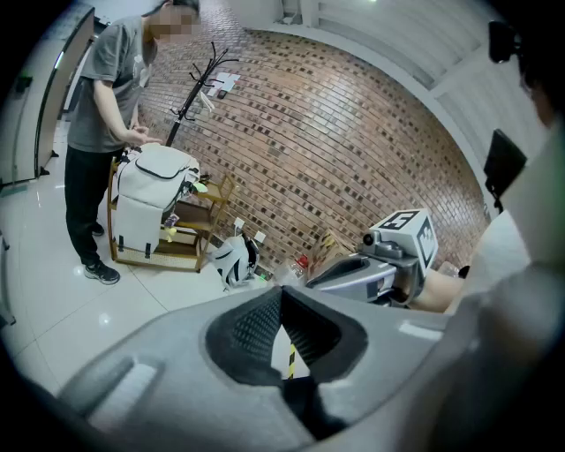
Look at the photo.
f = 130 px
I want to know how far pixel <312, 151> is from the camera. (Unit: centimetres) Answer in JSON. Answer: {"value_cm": 99.1}
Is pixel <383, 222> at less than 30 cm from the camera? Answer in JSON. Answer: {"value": true}
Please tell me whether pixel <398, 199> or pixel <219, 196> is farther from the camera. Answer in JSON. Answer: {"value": "pixel <398, 199>"}
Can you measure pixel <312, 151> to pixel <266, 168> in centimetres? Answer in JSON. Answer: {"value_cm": 40.5}
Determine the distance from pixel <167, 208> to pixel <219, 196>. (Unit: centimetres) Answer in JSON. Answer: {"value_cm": 32.6}
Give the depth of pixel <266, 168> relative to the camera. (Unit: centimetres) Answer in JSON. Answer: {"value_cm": 108.1}
